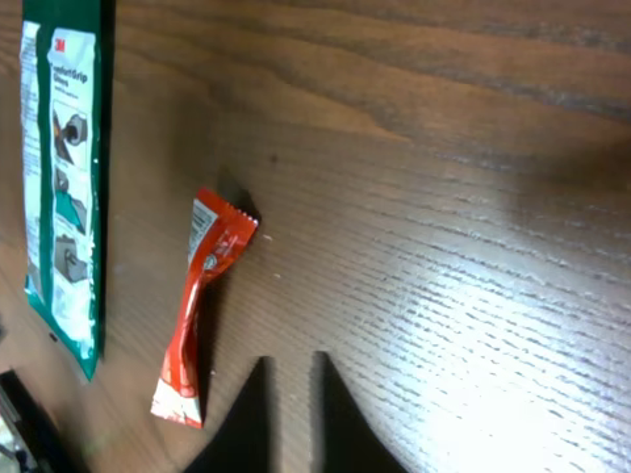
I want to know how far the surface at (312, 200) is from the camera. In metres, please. The depth is 0.174 meters.
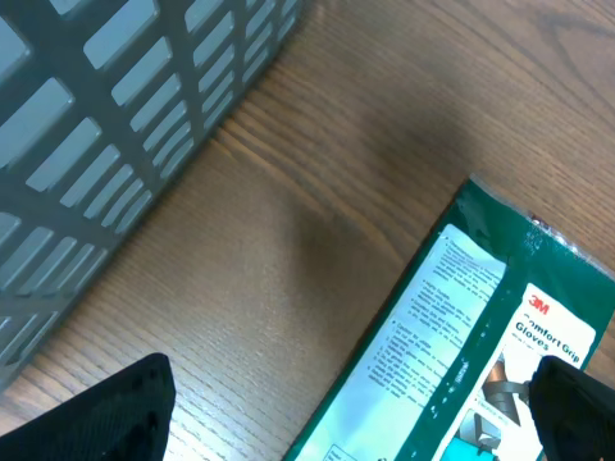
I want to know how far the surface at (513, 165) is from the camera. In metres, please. The depth is 0.303 meters.
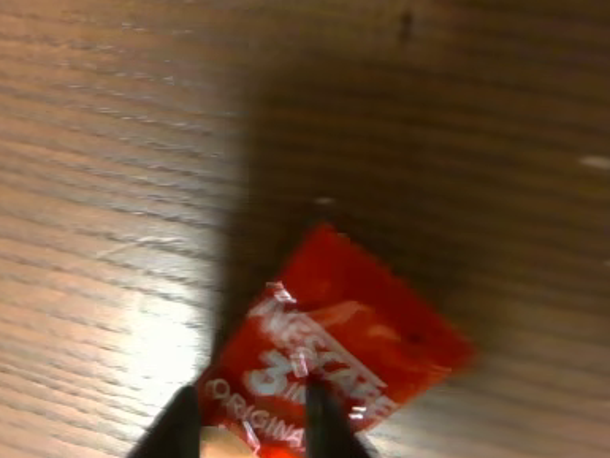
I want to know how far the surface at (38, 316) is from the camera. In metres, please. The depth is 0.102 meters.
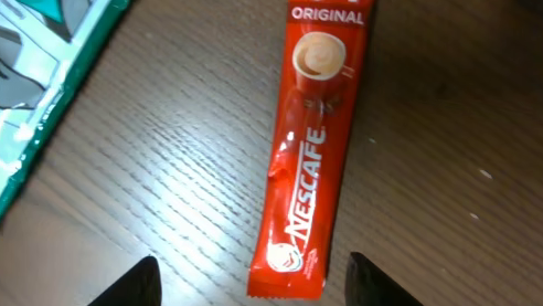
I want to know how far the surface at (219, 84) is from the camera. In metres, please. The depth is 0.148 meters.
